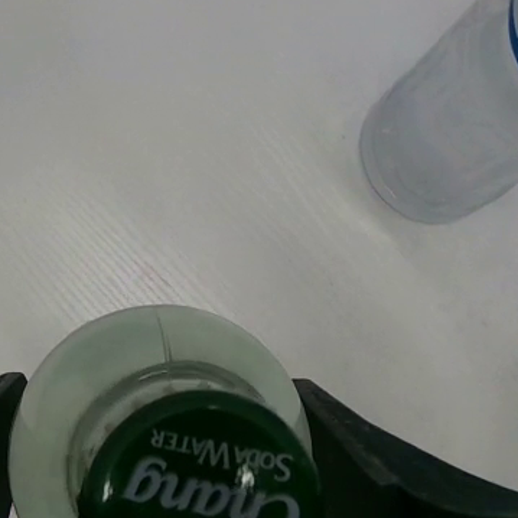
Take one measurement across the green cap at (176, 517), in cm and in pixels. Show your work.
True size ≈ 3.2 cm
Edge pixels: (80, 517), (321, 517)
Size in pixels = 321 - 80 = 241 px
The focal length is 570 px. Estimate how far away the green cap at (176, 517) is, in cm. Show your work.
Depth = focal length × true size / size in pixels = 570 × 3.2 / 241 = 7.6 cm
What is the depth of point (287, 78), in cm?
25.3
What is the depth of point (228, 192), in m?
0.241
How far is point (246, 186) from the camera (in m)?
0.243
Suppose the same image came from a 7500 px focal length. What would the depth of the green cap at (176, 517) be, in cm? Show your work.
Depth = focal length × true size / size in pixels = 7500 × 3.2 / 241 = 99.6 cm
